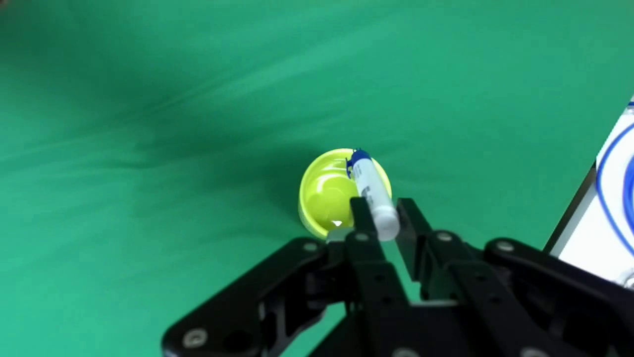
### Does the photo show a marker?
Yes.

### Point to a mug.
x=317, y=198

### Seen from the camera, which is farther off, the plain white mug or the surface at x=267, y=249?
This photo doesn't show any plain white mug.

